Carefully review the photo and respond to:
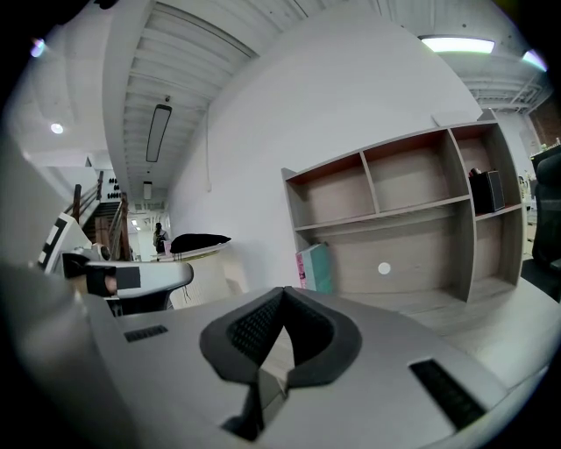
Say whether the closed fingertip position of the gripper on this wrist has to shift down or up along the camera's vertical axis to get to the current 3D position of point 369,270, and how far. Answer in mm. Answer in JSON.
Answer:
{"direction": "down", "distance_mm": 145}

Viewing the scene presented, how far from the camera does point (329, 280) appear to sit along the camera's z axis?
562mm

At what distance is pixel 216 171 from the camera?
1.152m

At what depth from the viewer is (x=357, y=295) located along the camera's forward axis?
494mm

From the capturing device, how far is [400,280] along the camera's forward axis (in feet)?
1.342

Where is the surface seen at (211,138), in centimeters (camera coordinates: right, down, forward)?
(-80.4, -93.7, 122.0)

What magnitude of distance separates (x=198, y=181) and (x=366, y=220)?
1.786 meters

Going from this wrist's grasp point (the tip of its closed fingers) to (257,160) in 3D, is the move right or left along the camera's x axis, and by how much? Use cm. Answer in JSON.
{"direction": "left", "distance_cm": 17.0}

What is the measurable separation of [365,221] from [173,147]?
3.076 metres

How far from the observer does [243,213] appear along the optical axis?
3.085 ft

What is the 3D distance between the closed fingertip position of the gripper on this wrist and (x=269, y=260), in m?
0.742

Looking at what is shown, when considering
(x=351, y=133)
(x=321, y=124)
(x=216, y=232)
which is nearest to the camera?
(x=351, y=133)

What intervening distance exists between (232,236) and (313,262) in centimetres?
78.5

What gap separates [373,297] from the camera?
1.458 ft

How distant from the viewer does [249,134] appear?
84.9cm

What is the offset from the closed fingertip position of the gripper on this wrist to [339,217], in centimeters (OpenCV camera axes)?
(24.6, -8.1, 44.2)

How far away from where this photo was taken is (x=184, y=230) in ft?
6.420

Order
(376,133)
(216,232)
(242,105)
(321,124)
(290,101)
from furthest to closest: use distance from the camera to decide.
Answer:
(216,232)
(242,105)
(290,101)
(321,124)
(376,133)

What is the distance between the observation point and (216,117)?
3.808ft

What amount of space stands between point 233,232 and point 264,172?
1.805 ft

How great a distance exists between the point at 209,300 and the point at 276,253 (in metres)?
0.461

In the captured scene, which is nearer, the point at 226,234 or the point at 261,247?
the point at 261,247

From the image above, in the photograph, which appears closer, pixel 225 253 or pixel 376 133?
pixel 376 133

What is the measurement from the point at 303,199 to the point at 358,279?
1.461 ft

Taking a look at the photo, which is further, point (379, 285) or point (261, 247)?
point (261, 247)

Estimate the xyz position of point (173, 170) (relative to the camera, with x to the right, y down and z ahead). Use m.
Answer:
(-2.584, -1.241, 2.467)

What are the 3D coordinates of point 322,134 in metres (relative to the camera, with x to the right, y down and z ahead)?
(0.181, -0.425, 0.553)
